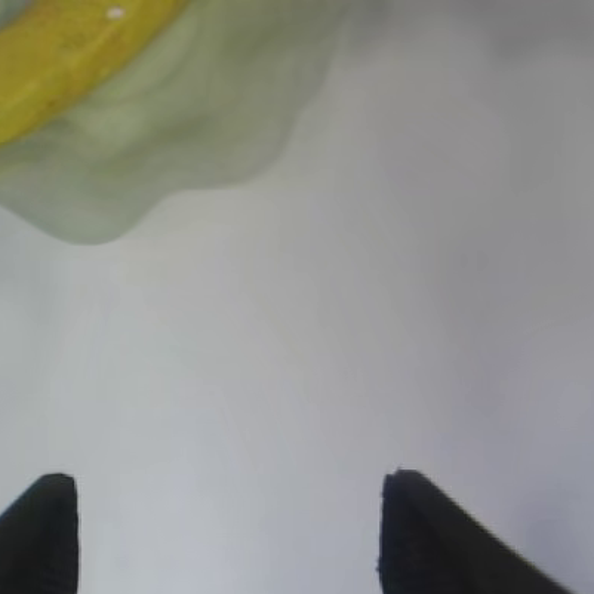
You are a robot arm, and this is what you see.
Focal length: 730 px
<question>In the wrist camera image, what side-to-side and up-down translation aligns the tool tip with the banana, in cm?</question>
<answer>Left: 7.0cm, up: 6.9cm.</answer>
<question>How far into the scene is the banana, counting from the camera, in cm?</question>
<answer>Roughly 28.8cm.</answer>
